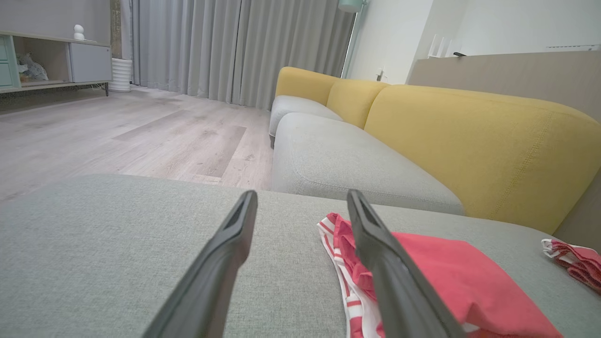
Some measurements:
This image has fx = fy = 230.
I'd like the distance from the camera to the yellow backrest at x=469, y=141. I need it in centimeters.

76.5 cm.

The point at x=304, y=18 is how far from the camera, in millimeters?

3098 mm.

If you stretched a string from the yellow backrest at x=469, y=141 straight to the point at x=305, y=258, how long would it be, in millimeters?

794 mm.

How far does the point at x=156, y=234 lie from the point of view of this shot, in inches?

9.9 in.

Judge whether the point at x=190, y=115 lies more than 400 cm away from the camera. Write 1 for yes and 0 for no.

0

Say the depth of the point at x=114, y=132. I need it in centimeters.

144.7 cm.

